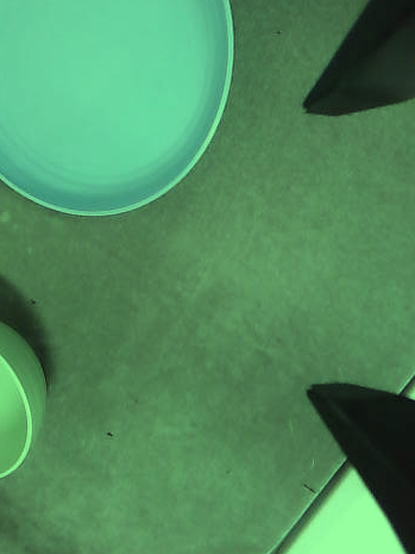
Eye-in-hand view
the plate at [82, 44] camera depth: 0.335 m.
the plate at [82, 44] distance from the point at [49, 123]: 0.058 m.
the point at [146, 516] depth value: 0.453 m.
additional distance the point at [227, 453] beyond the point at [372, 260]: 0.080 m.
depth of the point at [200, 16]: 0.304 m.
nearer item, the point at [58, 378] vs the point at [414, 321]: The point at [414, 321].
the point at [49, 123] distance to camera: 0.361 m.
